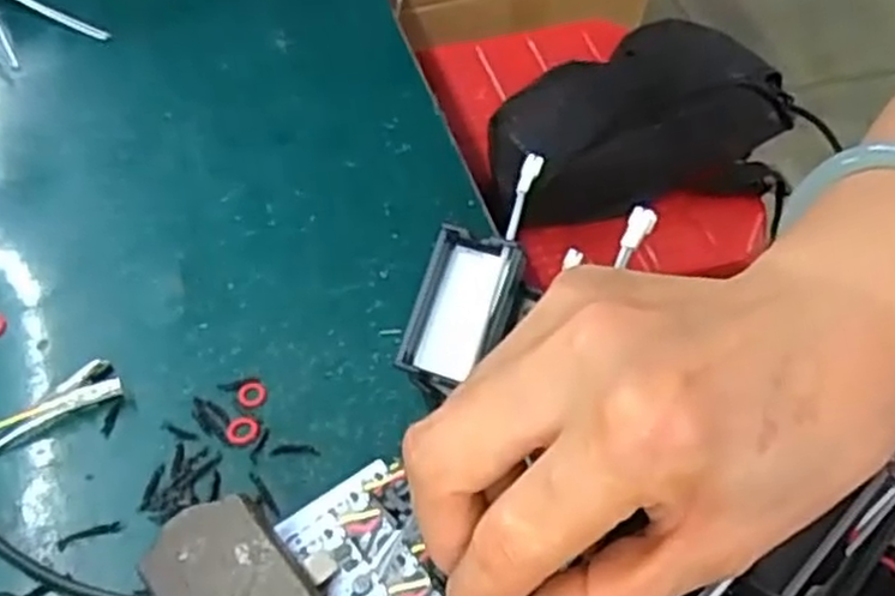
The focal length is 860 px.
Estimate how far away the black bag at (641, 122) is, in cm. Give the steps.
Opposite edges: (487, 153), (793, 101)
Actual size ≈ 23.8 cm
Apparent size = √((793 − 487)² + (153 − 101)²) = 310 px
Depth = focal length × actual size ÷ apparent size = 860 × 23.8 ÷ 310 = 66.0 cm
